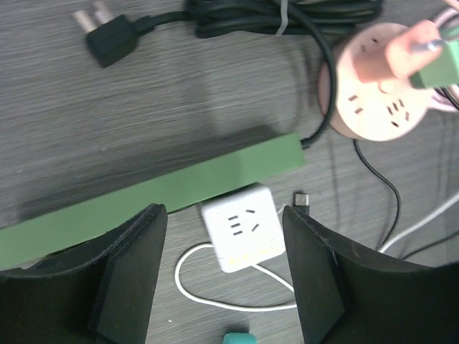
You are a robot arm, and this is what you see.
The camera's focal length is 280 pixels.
Input: tcp to the green power strip located at column 56, row 231 along the approach axis, how far
I need it in centimeters. Digits only.
Output: 1.6
Input: how far is the green power strip located at column 56, row 231 off the gripper centerline, left or right in centimeters? Digits only. Positive means right.
Output: -12.2
